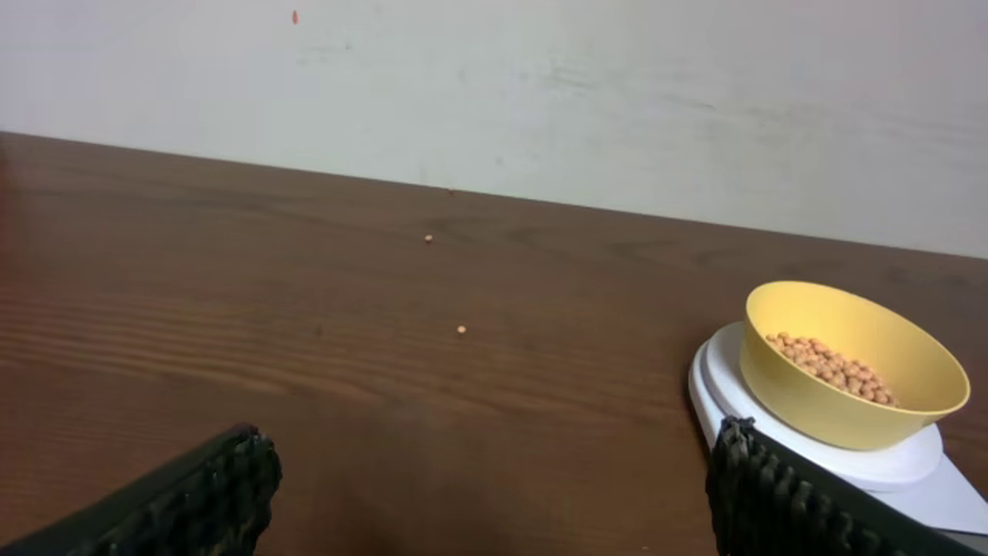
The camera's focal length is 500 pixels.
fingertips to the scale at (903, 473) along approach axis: 130 millimetres
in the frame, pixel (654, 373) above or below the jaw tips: above
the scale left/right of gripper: right
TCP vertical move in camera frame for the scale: down
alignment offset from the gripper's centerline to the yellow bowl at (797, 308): 210 millimetres to the right, then 100 millimetres down
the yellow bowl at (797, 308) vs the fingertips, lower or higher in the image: higher
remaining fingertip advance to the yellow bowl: 235 millimetres
